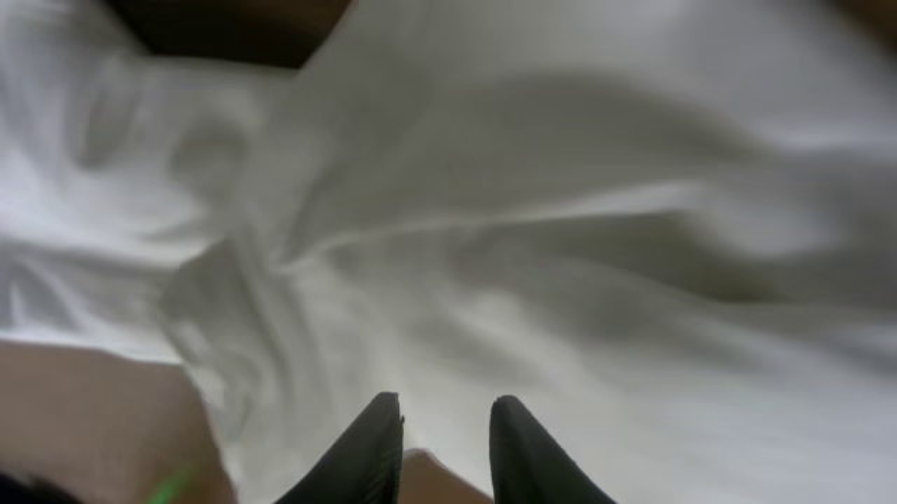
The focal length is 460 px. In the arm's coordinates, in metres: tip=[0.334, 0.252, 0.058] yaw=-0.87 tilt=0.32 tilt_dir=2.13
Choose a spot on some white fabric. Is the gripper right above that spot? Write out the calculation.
White fabric: pixel (558, 214)
Spot straight below the gripper: (506, 285)
Error right in the image ≈ 0.014 m
Error up in the image ≈ 0.026 m
Image right, in the arm's axes = (cos(yaw), sin(yaw)) = (cos(-0.87), sin(-0.87)) = (0.645, -0.764)
Image up, in the arm's axes = (-sin(yaw), cos(yaw)) = (0.764, 0.645)
Move = error right · image right + error up · image up = 0.014 · (0.645, -0.764) + 0.026 · (0.764, 0.645) = (0.029, 0.006) m
New position = tip + move = (0.334, 0.252) + (0.029, 0.006) = (0.363, 0.258) m
Length of the move = √(0.029² + 0.006²) = 0.030 m
Lined up (within 0.02 m)? 0.030 ≥ 0.02, so no
